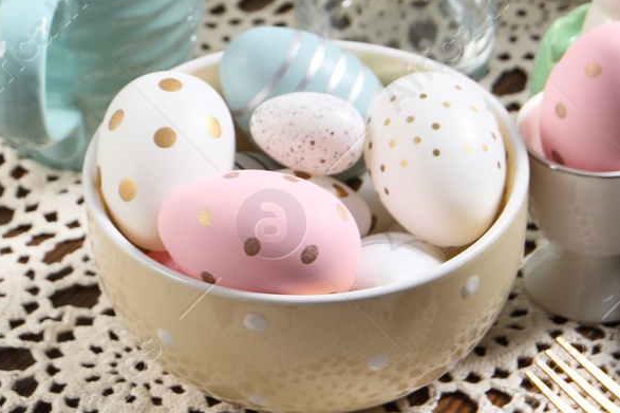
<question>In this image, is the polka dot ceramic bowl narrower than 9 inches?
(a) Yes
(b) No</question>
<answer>a</answer>
